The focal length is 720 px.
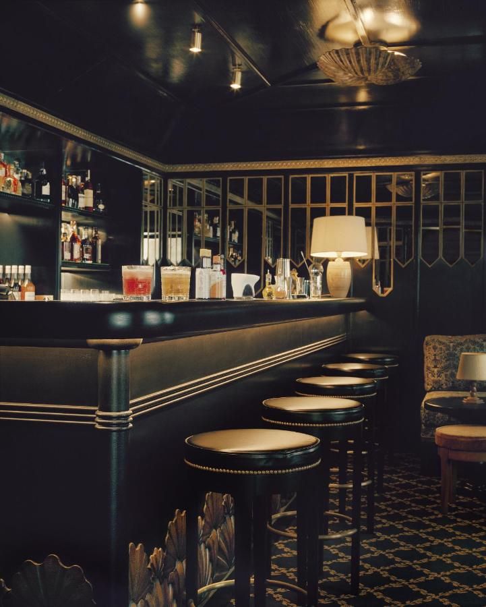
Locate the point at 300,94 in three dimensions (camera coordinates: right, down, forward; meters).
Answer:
(0.48, -1.75, 6.04)

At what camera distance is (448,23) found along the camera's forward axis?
464 cm

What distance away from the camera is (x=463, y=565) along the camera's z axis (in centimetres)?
339

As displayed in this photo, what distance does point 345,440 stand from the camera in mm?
3039

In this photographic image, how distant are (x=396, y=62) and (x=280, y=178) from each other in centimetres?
234

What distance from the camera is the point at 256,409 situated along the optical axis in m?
3.42

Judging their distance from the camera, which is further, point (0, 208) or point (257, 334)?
point (0, 208)

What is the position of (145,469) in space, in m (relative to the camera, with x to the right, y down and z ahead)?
(-0.29, 0.50, 2.17)

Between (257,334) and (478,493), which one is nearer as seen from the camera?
(257,334)

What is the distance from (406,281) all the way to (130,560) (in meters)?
4.67

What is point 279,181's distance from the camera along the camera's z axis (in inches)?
266

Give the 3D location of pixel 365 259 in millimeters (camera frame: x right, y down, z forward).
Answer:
(1087, -385, 6402)

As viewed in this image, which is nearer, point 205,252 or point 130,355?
point 130,355

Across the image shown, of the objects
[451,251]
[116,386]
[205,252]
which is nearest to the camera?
[116,386]

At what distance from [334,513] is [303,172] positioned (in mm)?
3837

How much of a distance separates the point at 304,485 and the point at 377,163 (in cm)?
468

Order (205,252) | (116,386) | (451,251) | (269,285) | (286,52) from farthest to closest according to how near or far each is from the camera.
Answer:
(451,251), (286,52), (269,285), (205,252), (116,386)

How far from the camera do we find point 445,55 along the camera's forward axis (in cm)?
530

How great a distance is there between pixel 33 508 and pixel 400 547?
2.24 meters

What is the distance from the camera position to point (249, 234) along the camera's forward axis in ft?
22.4

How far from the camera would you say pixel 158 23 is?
461 cm

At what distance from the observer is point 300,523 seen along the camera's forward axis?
2.38m

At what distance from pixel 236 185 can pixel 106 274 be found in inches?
59.4
